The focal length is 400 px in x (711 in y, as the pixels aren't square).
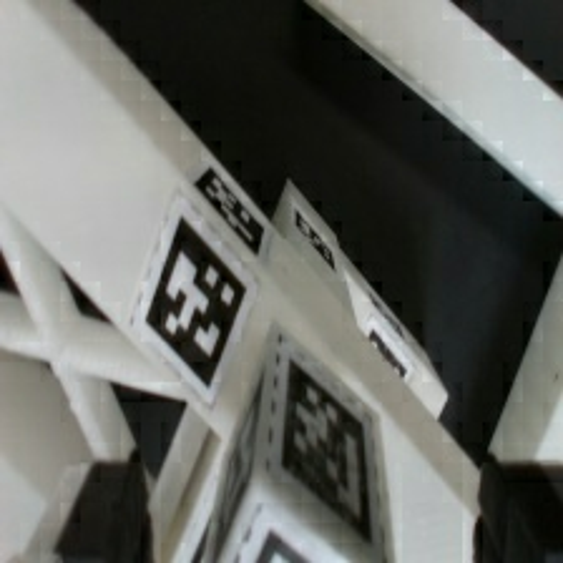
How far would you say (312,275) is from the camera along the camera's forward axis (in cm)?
12.9

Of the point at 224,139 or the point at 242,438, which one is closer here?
the point at 242,438

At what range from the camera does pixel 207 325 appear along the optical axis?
106 millimetres

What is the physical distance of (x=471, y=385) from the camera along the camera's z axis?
0.21 metres

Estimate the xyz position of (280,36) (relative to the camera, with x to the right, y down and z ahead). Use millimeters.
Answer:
(-2, -64, 187)

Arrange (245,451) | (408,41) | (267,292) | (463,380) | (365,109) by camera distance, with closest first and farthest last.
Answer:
(245,451), (267,292), (408,41), (365,109), (463,380)

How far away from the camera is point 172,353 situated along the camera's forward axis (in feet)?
0.35

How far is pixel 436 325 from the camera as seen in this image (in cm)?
20.9

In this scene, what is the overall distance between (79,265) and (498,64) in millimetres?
156

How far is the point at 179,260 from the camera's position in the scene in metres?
0.10

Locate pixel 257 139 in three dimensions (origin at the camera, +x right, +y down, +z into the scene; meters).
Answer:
(-0.014, -0.038, 0.195)

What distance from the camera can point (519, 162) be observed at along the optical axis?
6.54 inches

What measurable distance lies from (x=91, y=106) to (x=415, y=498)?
0.10 meters

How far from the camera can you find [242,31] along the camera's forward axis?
0.613ft

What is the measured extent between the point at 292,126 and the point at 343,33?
0.110 ft

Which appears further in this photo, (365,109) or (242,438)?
(365,109)

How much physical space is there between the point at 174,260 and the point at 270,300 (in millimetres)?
26

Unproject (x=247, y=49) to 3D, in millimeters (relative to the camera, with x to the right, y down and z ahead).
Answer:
(-18, -61, 188)

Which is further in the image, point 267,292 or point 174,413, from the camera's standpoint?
point 174,413

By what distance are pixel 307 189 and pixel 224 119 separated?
0.148ft

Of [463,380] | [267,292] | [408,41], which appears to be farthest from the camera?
[463,380]

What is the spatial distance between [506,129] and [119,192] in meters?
0.15

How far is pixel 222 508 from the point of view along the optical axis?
0.288ft
